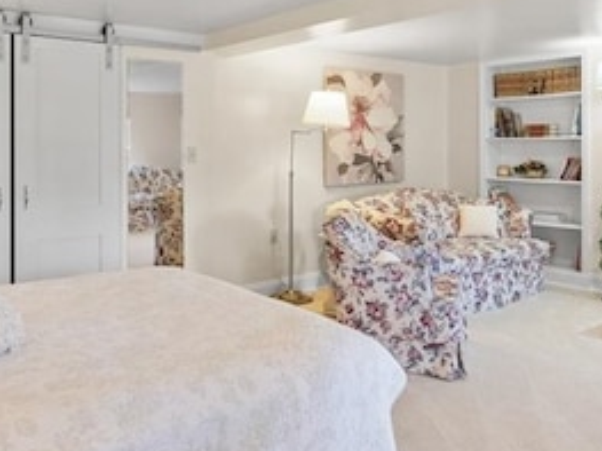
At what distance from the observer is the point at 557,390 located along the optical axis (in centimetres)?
342

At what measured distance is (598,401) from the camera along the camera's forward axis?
330cm

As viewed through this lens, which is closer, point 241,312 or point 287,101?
point 241,312

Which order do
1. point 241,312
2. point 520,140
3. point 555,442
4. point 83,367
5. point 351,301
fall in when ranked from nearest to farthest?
point 83,367, point 241,312, point 555,442, point 351,301, point 520,140

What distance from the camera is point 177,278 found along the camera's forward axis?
2849 mm

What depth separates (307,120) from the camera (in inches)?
175

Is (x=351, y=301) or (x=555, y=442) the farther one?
(x=351, y=301)

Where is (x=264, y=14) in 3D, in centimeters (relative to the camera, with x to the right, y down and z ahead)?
(-26, -147, 388)

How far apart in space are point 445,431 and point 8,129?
3.17 metres

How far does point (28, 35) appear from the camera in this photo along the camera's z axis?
12.1 feet

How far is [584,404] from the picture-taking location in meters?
3.27

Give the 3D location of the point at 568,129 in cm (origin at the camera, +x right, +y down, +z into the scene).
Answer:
(251, -96, 576)

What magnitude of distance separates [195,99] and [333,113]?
1.11 meters

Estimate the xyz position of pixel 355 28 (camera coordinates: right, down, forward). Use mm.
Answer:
(333, -1252, 3586)

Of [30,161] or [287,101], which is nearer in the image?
[30,161]

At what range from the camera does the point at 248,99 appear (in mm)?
4884

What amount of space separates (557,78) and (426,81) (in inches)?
47.6

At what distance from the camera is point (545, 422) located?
3056 mm

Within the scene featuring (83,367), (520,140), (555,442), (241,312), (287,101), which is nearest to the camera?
(83,367)

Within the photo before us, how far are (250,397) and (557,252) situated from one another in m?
4.94

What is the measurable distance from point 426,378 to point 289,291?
178cm

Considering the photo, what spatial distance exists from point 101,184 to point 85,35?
110 cm

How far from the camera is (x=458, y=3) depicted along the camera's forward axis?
2941 millimetres
